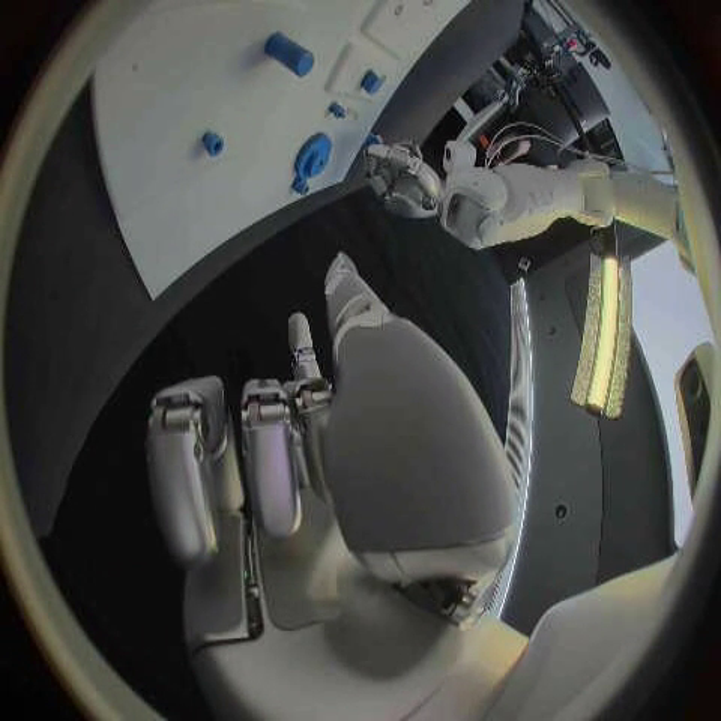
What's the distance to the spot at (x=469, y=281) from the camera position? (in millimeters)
1436

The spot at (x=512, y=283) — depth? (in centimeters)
207.7

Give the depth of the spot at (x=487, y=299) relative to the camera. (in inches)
61.1

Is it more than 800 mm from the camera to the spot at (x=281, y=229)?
No.

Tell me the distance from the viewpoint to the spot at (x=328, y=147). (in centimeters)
21.7

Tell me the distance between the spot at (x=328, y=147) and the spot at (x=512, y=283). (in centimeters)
284.7

